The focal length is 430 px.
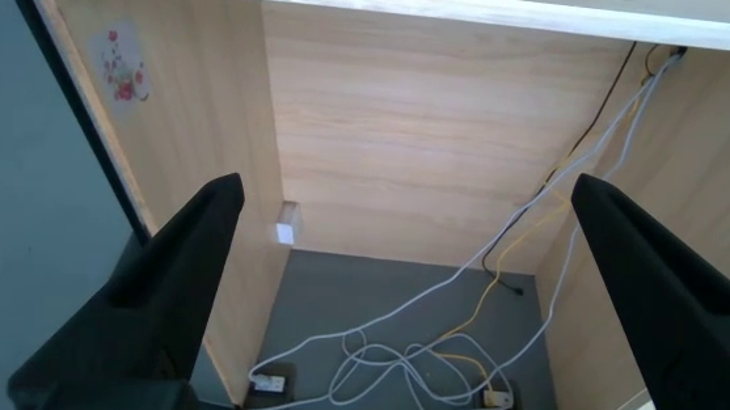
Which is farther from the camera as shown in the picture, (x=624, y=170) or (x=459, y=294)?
(x=459, y=294)

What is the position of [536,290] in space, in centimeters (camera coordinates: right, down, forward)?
(51.8, 25.8, 131.3)

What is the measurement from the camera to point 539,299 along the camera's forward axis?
1.285 metres

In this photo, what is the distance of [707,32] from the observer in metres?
0.284

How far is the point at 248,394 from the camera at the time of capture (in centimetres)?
110.1

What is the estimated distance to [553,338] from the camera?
1175mm

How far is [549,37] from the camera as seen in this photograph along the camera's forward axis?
84.3 centimetres

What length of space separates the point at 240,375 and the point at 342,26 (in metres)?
0.786

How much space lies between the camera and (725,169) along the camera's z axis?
0.666 m

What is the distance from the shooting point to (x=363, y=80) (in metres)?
0.939

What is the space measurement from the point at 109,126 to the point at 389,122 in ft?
2.160

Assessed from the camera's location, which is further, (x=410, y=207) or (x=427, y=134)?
(x=410, y=207)

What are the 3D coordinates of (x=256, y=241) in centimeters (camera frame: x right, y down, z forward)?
(-24.1, 8.4, 100.1)

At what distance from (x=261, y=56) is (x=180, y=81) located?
0.353 metres

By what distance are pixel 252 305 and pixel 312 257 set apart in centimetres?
35.7

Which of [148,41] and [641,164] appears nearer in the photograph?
[148,41]

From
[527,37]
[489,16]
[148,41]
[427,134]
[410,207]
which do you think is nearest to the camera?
[489,16]

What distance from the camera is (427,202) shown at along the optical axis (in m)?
1.181

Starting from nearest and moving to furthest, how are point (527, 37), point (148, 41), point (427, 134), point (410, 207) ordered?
point (148, 41)
point (527, 37)
point (427, 134)
point (410, 207)

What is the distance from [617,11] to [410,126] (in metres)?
0.732

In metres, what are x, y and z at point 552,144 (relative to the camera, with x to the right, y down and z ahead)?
(0.434, -0.138, 1.009)

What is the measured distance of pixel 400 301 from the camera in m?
1.280

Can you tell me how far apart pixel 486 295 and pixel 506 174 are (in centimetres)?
40.4
